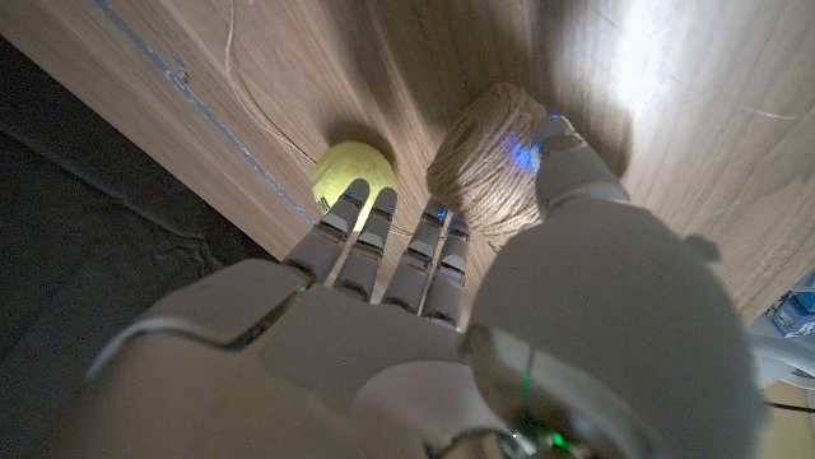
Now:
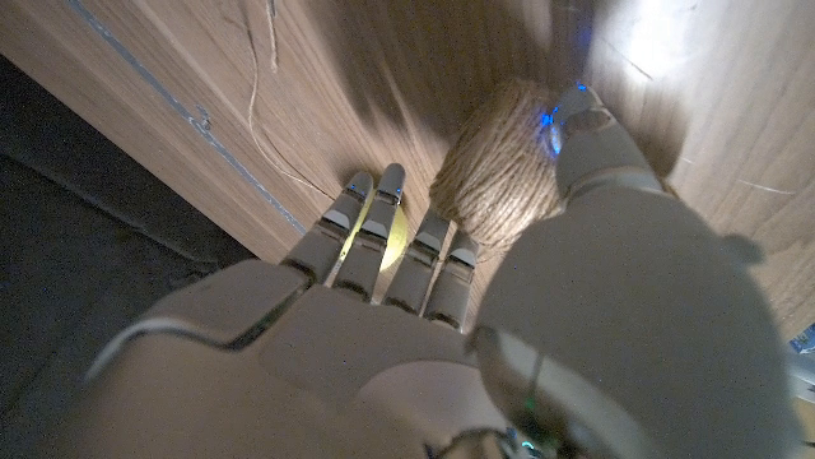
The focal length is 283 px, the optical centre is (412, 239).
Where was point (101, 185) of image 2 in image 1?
[77, 152]
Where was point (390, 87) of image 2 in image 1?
[374, 15]
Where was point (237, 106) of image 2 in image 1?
[214, 51]
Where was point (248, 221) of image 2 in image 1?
[235, 193]
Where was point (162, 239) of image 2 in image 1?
[145, 211]
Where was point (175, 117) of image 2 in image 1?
[151, 72]
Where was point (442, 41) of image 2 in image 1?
out of view
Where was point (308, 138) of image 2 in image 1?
[291, 87]
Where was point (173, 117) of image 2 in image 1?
[150, 72]
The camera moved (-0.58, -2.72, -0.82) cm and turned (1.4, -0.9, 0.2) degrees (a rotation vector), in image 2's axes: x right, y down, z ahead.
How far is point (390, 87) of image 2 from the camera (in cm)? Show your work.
Match in image 1: (374, 15)
Lens distortion: small, but non-square pixels can throw off triangulation
Depth ≈ 16.9 cm
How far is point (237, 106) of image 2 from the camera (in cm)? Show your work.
Match in image 1: (214, 51)
Lens distortion: small, but non-square pixels can throw off triangulation
Depth ≈ 23.8 cm
